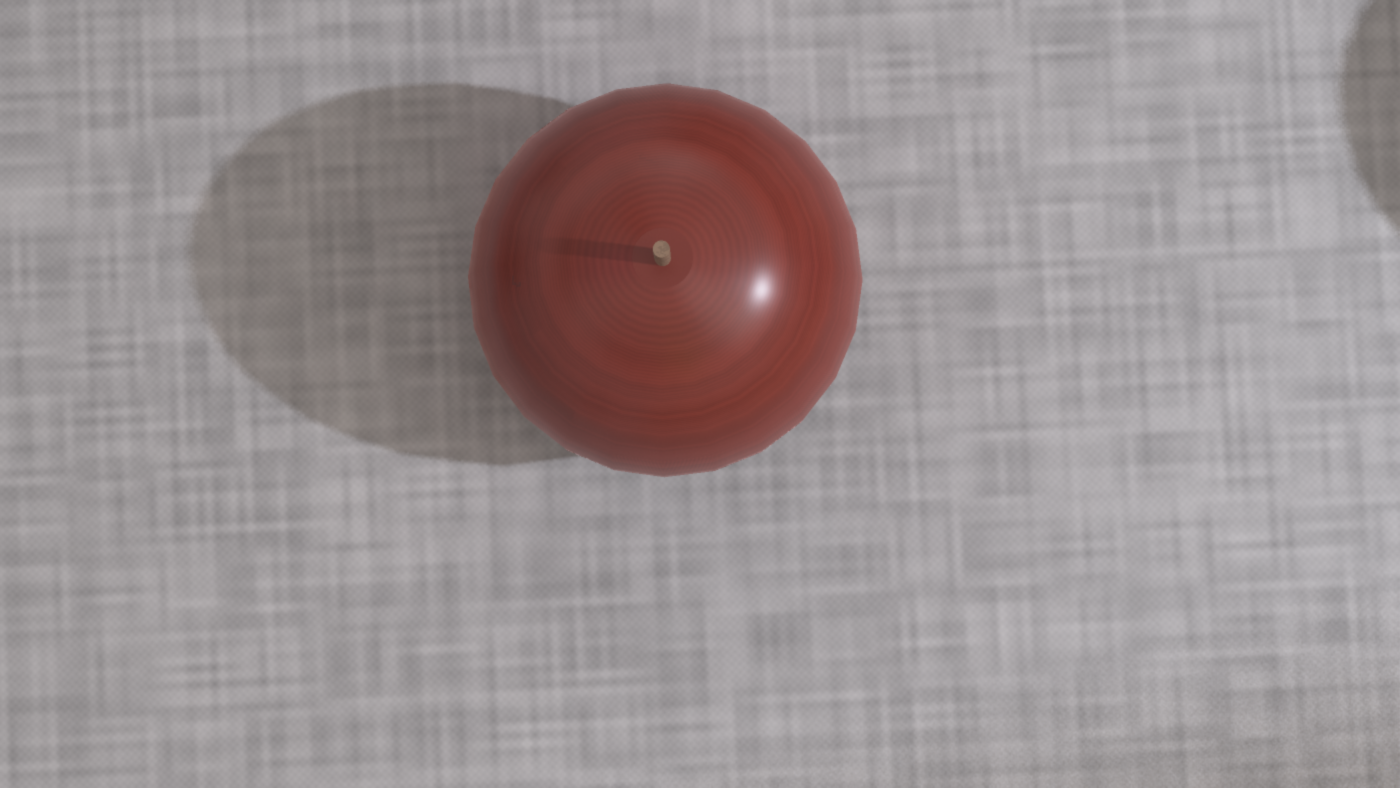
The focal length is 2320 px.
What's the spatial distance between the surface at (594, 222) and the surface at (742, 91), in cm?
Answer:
7.0
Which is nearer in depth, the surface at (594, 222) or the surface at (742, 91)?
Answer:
surface at (594, 222)
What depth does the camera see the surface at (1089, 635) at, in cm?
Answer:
40.7
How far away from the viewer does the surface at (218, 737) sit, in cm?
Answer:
40.5
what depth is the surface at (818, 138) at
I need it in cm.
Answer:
41.3
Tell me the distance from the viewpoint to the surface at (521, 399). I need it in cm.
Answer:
37.0
